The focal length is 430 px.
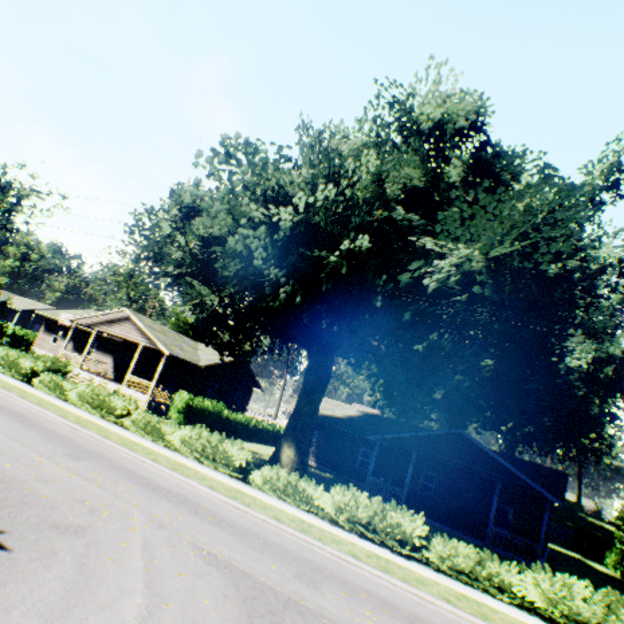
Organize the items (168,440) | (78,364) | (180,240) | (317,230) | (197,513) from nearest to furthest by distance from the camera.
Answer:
(197,513), (317,230), (168,440), (180,240), (78,364)

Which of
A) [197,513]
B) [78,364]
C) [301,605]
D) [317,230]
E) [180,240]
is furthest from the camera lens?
[78,364]

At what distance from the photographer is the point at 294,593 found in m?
9.14

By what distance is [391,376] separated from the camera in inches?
902

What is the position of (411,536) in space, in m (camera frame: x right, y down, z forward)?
(3.42, 7.75, 15.46)

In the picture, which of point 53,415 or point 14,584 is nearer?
point 14,584

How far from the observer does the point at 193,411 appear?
30124mm

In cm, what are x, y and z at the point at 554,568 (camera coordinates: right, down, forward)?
(1426, 1504, 2669)

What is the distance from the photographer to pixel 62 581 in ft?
21.0

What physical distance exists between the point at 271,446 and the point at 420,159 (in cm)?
2826

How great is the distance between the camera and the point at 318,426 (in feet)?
123

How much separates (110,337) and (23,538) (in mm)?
35735

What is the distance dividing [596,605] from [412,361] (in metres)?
10.9

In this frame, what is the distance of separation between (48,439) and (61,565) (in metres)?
8.69

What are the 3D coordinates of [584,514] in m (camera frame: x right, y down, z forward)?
(37.62, 27.91, 62.57)

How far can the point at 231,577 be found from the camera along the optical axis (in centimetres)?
875

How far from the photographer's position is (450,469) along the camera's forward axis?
31.6 m

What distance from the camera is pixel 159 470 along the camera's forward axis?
15437 mm

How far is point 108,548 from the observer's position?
800cm

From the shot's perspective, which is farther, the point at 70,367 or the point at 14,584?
the point at 70,367

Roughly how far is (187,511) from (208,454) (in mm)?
6857

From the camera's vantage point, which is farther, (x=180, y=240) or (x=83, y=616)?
(x=180, y=240)

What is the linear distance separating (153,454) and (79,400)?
24.7 feet
